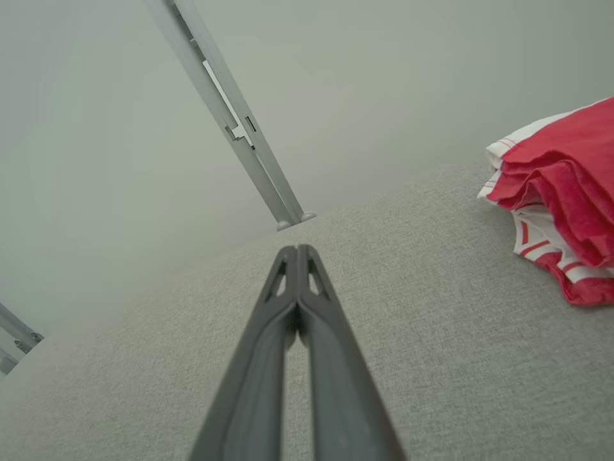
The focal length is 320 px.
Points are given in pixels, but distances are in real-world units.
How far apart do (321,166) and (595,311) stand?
589mm

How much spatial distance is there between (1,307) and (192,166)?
0.91 metres

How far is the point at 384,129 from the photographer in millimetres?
685

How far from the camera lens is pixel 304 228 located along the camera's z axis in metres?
0.44

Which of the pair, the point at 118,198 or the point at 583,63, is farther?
the point at 118,198

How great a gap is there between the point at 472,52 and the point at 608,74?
11.02 inches

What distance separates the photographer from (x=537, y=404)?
168mm

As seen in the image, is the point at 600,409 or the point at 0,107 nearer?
the point at 600,409

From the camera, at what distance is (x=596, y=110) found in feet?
0.78

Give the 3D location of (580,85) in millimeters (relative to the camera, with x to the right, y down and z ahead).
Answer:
(542, -287, 635)

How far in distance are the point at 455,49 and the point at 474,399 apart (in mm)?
640

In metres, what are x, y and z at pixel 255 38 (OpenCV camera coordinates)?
(-0.100, -0.373, 0.601)

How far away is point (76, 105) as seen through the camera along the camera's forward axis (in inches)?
26.30

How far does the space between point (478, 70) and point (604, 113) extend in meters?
0.47

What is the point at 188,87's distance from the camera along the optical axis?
65.2 cm

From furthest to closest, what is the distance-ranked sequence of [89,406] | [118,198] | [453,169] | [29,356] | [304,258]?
[118,198], [29,356], [453,169], [89,406], [304,258]

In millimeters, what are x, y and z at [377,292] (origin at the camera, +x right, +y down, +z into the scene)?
(60, 53, 274)

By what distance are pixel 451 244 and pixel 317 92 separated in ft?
1.58

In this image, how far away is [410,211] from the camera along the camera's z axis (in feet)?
1.17

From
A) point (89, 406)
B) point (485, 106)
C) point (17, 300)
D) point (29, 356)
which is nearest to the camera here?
point (89, 406)

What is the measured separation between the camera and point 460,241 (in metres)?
0.28

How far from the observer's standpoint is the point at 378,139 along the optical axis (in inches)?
27.44

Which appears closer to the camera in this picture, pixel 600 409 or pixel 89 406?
pixel 600 409
